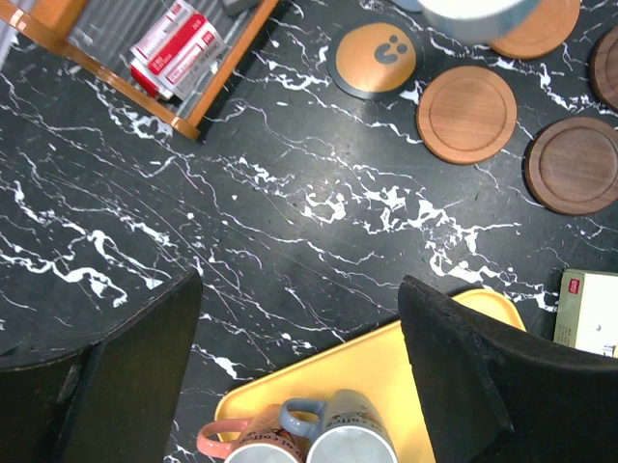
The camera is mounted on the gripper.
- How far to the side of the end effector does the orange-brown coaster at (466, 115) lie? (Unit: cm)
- 15.2 centimetres to the right
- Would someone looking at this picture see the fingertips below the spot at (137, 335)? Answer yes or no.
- no
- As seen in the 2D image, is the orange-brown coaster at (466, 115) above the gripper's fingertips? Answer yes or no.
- yes
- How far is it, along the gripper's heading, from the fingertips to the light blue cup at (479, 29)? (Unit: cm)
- 13.7 centimetres
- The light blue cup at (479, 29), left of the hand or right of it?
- right
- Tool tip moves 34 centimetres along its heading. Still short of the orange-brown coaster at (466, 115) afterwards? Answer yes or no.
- no
